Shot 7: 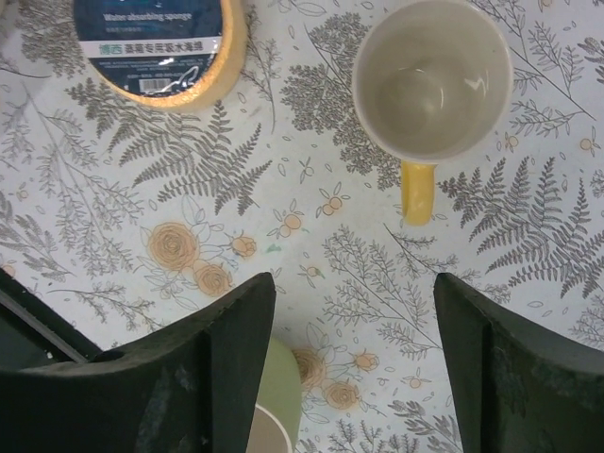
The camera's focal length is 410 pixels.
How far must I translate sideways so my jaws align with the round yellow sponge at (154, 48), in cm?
Measured sideways from the fingers, the position of the round yellow sponge at (154, 48) is 13 cm left.

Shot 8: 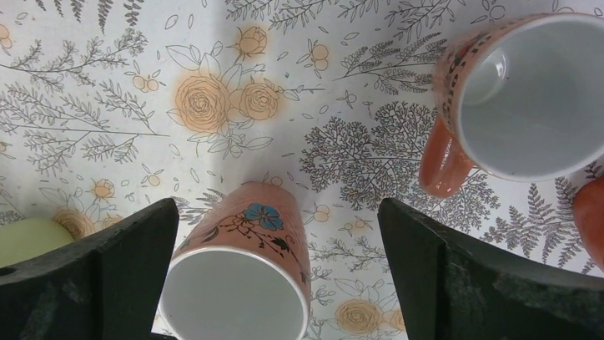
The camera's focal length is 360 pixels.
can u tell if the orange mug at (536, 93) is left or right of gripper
To line up with the orange mug at (536, 93), the gripper must shift right.

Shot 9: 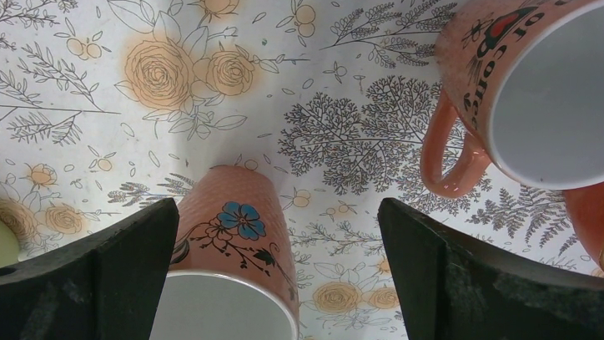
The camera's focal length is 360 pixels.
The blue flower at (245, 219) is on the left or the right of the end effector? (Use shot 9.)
Relative to the gripper, the blue flower at (245, 219) is on the left.

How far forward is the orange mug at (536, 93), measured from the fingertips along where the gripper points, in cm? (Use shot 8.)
In the gripper's forward direction, the gap from the tips to the orange mug at (536, 93) measures 7 cm.

